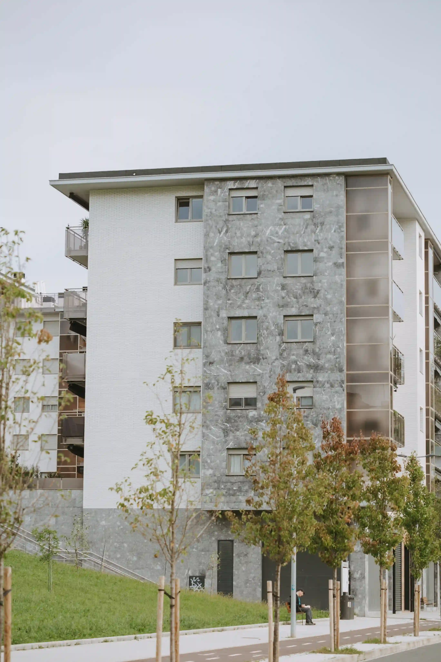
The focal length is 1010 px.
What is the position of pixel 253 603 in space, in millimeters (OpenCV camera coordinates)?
(1329, 11037, 41125)

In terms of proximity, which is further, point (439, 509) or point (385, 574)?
point (439, 509)

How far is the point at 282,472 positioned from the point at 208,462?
2683cm

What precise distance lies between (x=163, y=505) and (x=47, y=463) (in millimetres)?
35477

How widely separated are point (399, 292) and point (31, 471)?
128ft

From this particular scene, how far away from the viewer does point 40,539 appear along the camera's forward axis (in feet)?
109

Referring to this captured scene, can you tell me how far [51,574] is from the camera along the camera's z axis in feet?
109

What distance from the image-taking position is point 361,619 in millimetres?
43531

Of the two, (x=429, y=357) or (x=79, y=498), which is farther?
(x=429, y=357)

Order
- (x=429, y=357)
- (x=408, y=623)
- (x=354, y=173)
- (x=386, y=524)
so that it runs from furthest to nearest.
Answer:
(x=429, y=357), (x=354, y=173), (x=408, y=623), (x=386, y=524)

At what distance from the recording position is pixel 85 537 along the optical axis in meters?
47.0

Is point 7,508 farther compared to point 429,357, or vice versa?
point 429,357

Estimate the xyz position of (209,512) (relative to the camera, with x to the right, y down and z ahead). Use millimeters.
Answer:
(-474, 8139, 45562)

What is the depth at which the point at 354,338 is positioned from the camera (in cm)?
4747

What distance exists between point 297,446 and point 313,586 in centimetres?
2706

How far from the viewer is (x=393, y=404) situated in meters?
51.7

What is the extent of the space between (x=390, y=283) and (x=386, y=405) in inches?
227

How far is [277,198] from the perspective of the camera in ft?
158

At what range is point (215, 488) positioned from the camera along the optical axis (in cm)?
4597

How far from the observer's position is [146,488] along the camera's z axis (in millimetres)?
16516

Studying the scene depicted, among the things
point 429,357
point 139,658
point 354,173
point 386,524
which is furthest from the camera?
point 429,357

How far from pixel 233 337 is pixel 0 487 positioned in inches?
1412

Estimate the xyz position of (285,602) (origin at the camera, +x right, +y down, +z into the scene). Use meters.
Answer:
(2.86, 11.99, 44.88)
